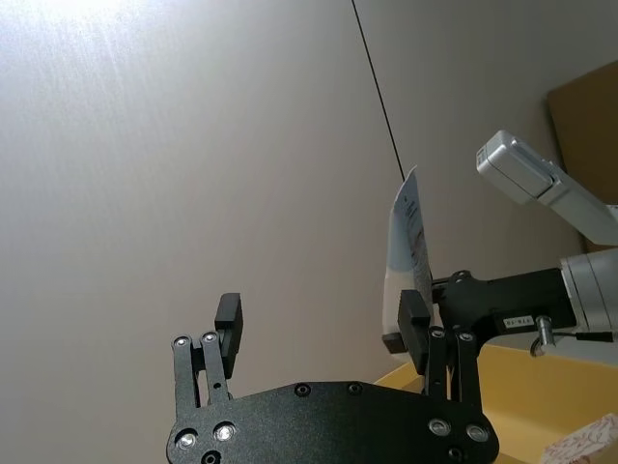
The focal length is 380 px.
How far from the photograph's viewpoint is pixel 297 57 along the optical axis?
1.877 ft

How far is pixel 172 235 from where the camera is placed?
47.2 cm

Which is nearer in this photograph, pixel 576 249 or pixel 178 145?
pixel 178 145

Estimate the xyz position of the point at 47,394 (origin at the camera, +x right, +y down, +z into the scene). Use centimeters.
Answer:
(-27.8, 17.2, 40.1)

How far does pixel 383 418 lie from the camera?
116mm

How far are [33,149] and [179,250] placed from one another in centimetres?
19.2

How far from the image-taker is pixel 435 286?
1.228ft

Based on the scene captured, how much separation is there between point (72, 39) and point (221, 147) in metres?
0.208

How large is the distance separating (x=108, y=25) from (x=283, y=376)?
500mm

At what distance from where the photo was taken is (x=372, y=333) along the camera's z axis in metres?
0.586

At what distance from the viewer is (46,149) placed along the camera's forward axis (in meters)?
0.421

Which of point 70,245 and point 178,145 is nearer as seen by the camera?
point 70,245

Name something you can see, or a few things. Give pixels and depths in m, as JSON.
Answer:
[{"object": "brownish panel", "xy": [588, 126], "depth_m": 0.775}]

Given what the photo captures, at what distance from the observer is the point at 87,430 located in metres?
0.413

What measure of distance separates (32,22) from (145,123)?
0.511 ft

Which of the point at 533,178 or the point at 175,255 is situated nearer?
the point at 533,178

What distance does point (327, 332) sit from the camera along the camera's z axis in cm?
55.3

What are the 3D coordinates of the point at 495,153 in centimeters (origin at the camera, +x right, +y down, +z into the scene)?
(11.9, -5.1, 24.0)
